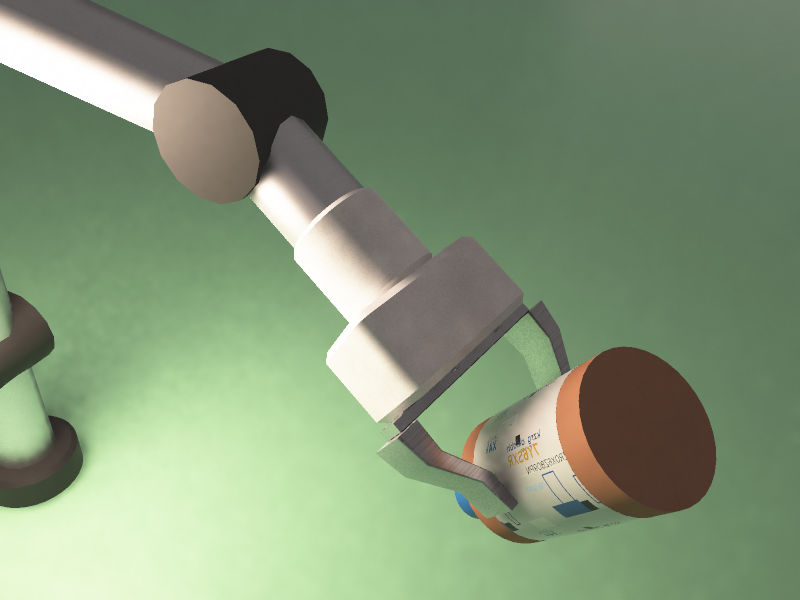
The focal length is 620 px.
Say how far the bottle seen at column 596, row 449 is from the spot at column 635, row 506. Approx. 25 mm
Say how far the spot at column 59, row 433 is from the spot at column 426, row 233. Approx. 594 mm
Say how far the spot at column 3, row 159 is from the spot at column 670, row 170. Approx. 1255 mm
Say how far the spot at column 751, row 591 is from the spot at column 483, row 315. Approx. 454 mm
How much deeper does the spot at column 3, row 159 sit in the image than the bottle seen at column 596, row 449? Approx. 792 mm
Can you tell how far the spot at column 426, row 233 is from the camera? Approx. 984 mm
